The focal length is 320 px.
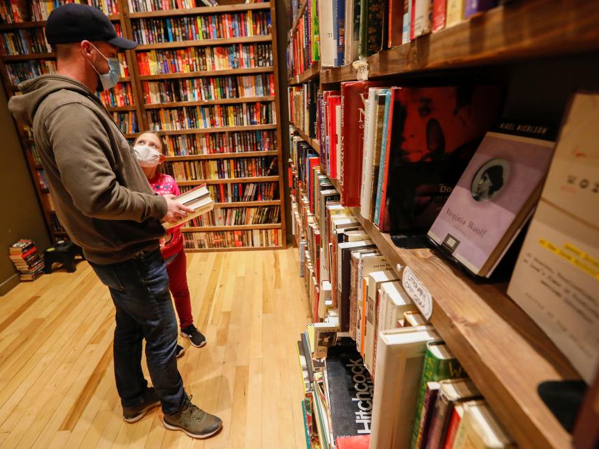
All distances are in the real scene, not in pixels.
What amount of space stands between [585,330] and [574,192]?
135 mm

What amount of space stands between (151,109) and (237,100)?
2.76ft

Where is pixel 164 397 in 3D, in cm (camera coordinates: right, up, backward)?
(-63, -80, -148)

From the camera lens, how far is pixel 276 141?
10.6 feet

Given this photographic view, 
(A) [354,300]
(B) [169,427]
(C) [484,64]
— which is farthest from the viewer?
(B) [169,427]

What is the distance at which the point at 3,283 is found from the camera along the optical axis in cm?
268

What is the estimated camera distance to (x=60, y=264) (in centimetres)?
316

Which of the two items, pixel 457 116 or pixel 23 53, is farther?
pixel 23 53

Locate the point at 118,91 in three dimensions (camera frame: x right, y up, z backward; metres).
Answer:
(-1.73, 1.27, -3.04)

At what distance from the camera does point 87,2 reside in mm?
2773

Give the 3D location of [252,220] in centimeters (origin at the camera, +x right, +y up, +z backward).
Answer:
(-51, 4, -344)

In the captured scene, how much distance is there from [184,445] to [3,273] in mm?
2432

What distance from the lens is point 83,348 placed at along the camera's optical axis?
2057mm

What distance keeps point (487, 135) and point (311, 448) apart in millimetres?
1279

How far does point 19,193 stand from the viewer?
299cm

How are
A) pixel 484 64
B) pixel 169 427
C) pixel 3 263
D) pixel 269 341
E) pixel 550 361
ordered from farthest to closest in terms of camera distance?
1. pixel 3 263
2. pixel 269 341
3. pixel 169 427
4. pixel 484 64
5. pixel 550 361

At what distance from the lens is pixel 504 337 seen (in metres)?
0.38

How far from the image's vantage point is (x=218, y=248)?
11.4 ft

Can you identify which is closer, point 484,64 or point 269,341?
point 484,64

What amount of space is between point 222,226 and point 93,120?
2.45 meters

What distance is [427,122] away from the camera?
585mm

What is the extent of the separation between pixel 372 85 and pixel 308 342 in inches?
45.6

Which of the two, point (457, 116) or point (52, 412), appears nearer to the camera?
point (457, 116)
